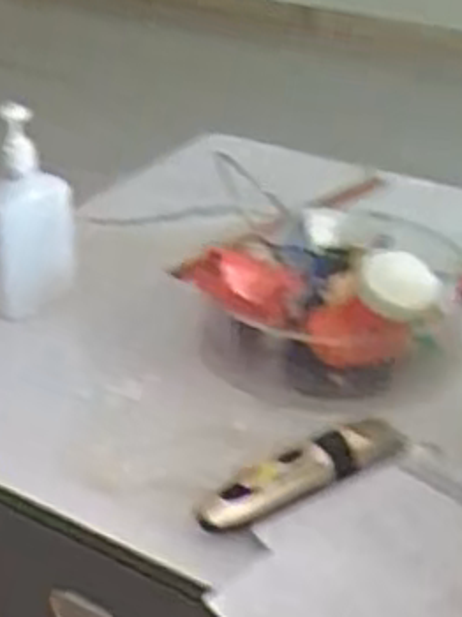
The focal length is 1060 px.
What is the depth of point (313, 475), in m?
0.766
